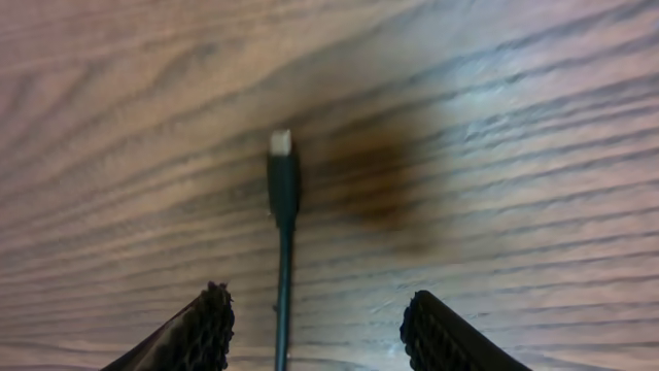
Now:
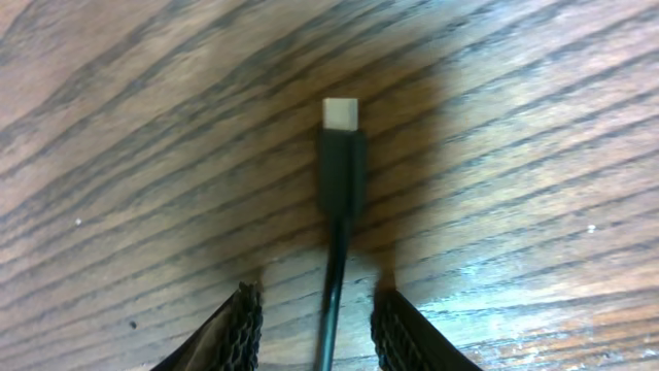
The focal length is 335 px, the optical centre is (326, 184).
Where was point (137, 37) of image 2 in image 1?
[374, 93]
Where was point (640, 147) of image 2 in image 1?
out of view
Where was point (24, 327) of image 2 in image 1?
[179, 287]
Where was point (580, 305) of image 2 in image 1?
out of view
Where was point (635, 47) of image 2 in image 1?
out of view
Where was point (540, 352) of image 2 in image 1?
out of view
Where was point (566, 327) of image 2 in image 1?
out of view
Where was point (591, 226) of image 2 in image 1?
out of view
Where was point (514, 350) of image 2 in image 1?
out of view
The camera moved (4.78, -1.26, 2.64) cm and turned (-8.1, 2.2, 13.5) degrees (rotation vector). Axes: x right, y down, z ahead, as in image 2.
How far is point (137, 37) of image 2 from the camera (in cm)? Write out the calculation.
Same point in image 1: (374, 93)
Lens distortion: small
With the camera's turn undone = (374, 93) rotated by (8.1, -2.2, -13.5) degrees = (334, 33)
Shift in x = 334 - 137 = 197 px
Pixels from centre = 334 - 326 = 8 px
Depth = (focal length * move right - pixels from centre * move ahead) / shift = (335 * 4.78 - 8 * 2.64) / 197 = (1601.3 - 21.12) / 197 = 1580.18 / 197 = 8.0 cm
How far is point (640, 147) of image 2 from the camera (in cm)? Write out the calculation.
Same point in image 1: out of view, so can't triangulate
Depth ≈ 7.6 cm
